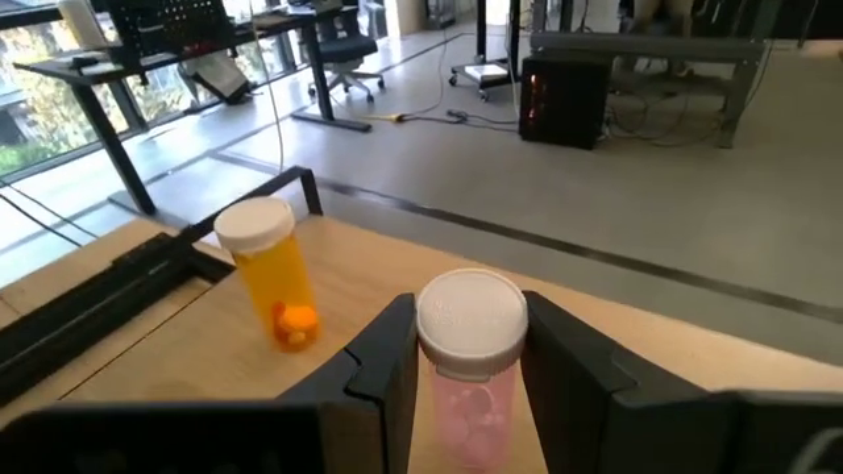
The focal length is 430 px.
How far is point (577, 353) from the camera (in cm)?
7.2
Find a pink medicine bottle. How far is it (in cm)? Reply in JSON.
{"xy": [470, 362], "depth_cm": 8.7}
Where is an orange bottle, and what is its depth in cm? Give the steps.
Position in the image: (273, 279)
Opposite edges: (247, 288), (304, 259)
Apparent size = sqrt((304 - 247)^2 + (288 - 259)^2) = 64 px
Actual size ≈ 2.3 cm
Depth = focal length * actual size / apparent size = 430 * 2.3 / 64 = 15.5 cm
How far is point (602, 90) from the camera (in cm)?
232.9
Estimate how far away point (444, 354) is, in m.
0.087
